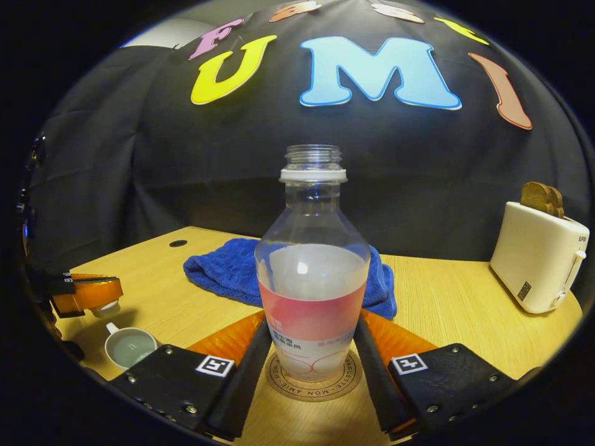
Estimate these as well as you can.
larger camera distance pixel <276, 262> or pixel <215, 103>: pixel <215, 103>
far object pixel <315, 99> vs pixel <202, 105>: pixel <202, 105>
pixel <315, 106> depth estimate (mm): 367
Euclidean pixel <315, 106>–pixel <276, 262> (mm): 418
